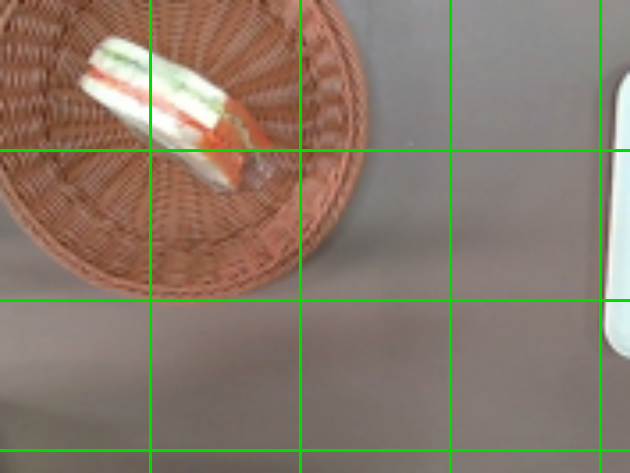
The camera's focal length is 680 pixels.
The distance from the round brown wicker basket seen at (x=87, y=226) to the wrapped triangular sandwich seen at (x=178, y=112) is 16.2 cm.
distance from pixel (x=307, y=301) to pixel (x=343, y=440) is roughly 14.1 cm
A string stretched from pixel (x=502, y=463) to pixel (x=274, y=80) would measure 41.1 cm.
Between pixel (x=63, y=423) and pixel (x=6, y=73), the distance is 31.5 cm.
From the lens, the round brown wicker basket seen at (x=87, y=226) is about 56.2 cm away.
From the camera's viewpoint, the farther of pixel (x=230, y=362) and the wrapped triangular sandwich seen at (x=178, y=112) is pixel (x=230, y=362).
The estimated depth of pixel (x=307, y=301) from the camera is 60.0 cm.
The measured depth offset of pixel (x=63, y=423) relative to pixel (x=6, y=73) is 10.6 cm.
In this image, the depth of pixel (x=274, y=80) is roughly 54.8 cm.
